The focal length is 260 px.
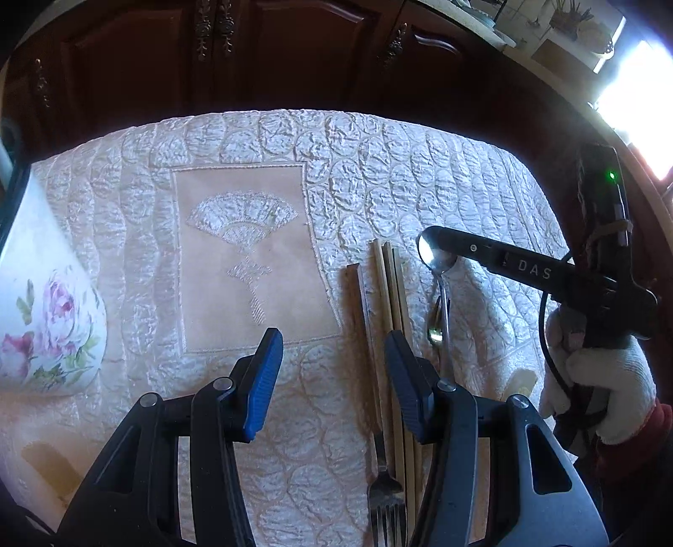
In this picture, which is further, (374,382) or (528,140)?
(528,140)

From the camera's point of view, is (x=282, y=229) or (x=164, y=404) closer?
(x=164, y=404)

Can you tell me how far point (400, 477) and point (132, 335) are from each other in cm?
19.1

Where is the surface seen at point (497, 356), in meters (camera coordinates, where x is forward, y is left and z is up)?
(0.181, -0.140, -0.069)

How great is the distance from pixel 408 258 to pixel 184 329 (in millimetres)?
173

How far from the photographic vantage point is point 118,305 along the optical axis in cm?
12.9

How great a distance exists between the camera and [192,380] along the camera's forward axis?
124mm

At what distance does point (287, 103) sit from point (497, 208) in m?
0.53

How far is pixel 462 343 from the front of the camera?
7.16 inches

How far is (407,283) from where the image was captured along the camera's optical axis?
0.641 feet

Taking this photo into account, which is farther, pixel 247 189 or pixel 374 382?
pixel 247 189

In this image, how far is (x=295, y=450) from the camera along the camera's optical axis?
12.1 centimetres

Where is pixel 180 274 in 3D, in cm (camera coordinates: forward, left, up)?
(14.9, 10.0, 0.0)

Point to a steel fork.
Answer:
(385,501)

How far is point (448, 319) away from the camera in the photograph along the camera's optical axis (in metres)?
0.19

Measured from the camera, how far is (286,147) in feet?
0.59

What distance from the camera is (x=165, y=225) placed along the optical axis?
0.509 feet

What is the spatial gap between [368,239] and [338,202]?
0.04 m
